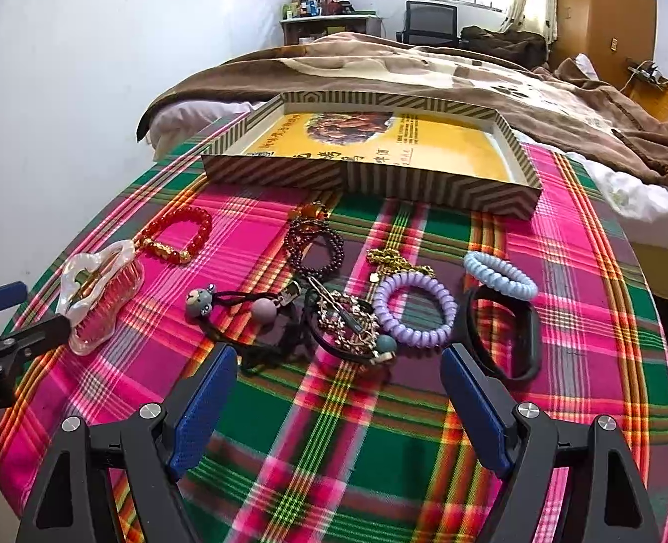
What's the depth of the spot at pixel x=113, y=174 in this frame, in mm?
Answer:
1105
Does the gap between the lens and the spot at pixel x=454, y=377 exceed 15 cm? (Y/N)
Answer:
N
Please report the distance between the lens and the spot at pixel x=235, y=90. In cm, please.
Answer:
61.3
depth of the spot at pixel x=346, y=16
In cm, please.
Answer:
175.2
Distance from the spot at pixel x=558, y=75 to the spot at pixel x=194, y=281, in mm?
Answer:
2128
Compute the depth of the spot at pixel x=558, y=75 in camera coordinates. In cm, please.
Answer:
118.7
